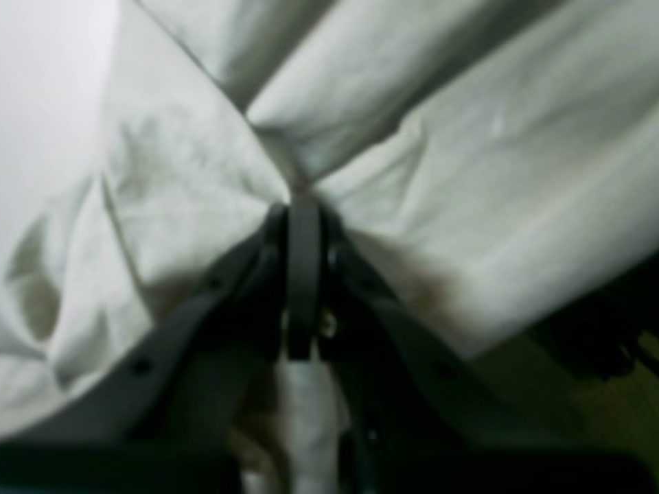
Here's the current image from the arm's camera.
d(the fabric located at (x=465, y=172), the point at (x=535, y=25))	43 mm
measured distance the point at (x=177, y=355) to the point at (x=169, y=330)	9 mm
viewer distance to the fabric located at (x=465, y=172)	123 mm
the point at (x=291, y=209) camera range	114 mm
